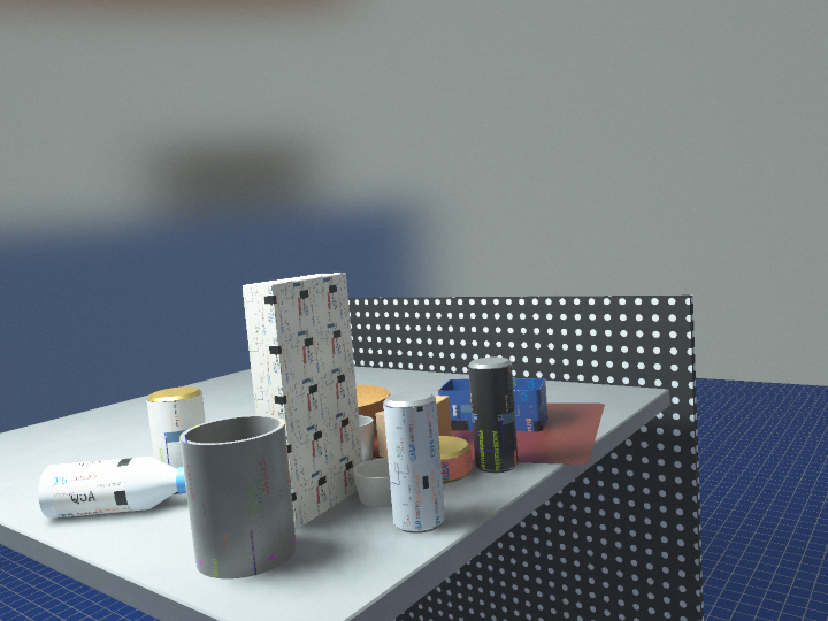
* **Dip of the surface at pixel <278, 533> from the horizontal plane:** 89°
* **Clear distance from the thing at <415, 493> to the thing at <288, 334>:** 0.088m
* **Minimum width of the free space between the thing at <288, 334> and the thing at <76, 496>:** 0.121m
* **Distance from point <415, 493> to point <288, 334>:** 0.206m
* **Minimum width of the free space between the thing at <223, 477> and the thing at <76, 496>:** 0.115m
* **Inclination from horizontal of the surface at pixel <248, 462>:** 90°
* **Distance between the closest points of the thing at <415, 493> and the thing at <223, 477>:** 0.098m
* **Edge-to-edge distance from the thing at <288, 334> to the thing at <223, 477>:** 0.013m
